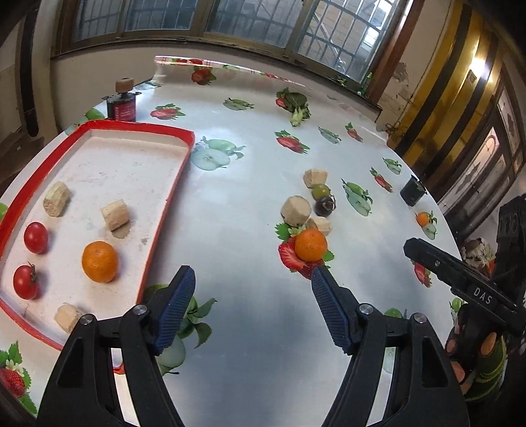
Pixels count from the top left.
How far from the camera would you say the red-rimmed white tray is? Roughly is fine.
=> 9 inches
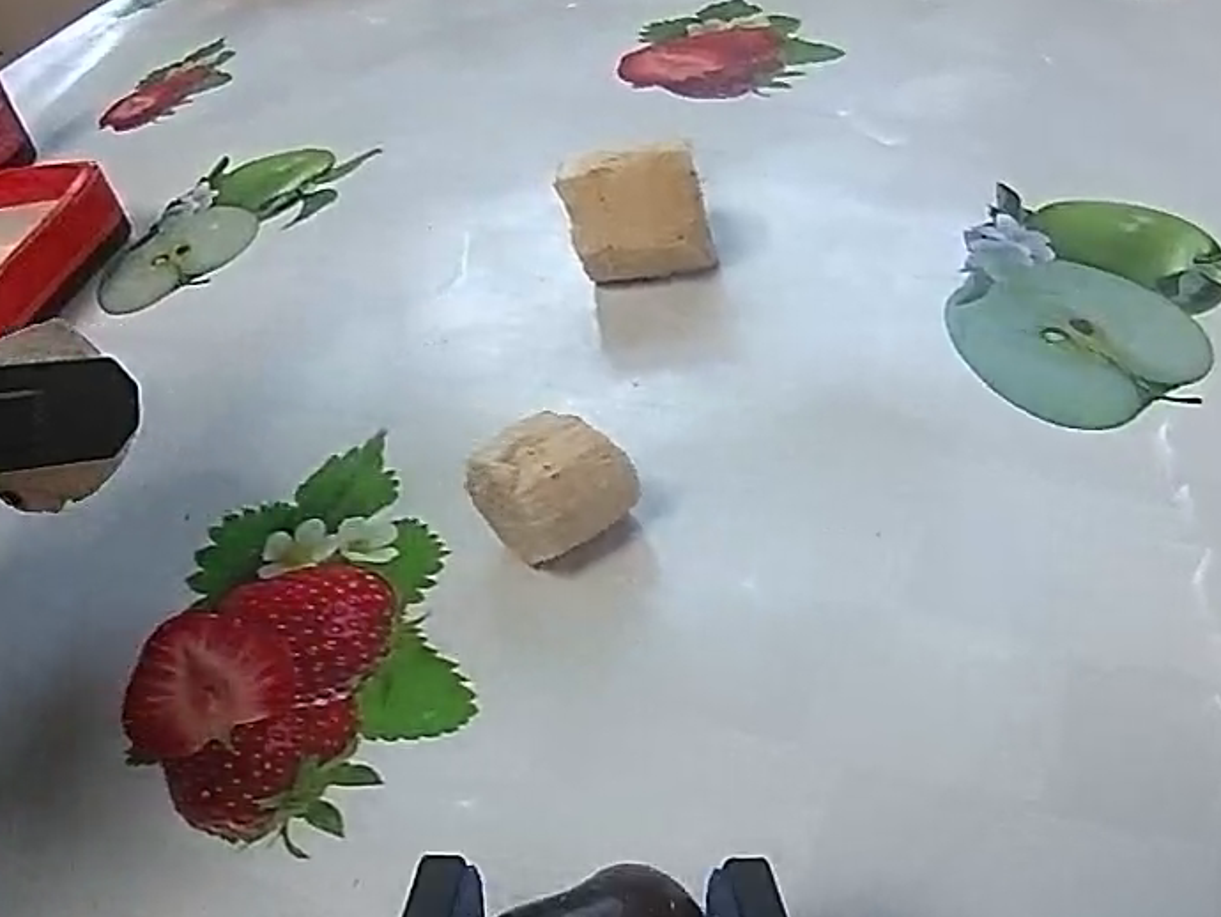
How far from the camera would you say the beige block seen at column 552, row 482 is? Roughly is fine.
=> 7 inches
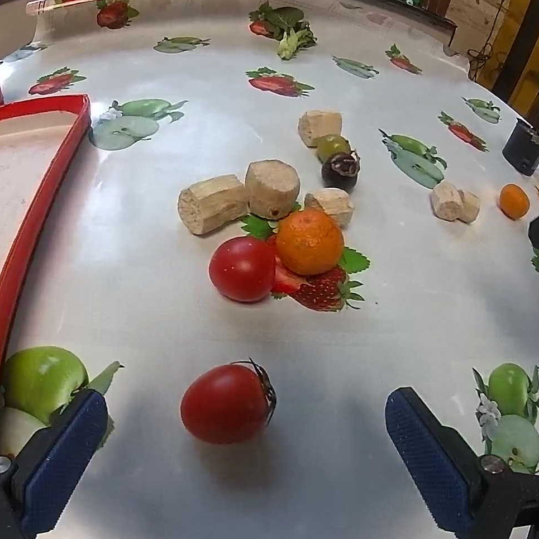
How far from the camera would you say the green fruit seen at column 40, row 379 is? Roughly is fine.
=> 5 inches
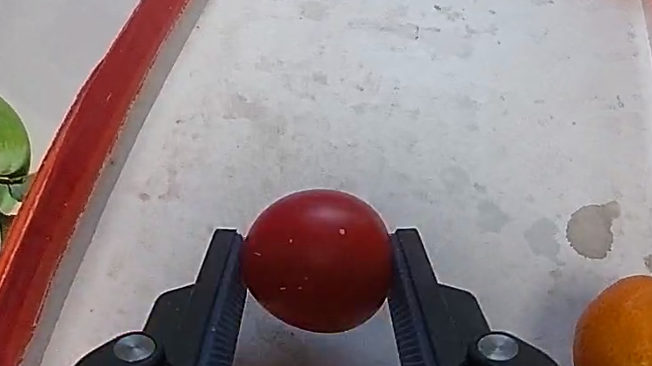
How far from the camera would you say the red tomato seen at column 319, row 249 is? Roughly is fine.
=> 4 inches
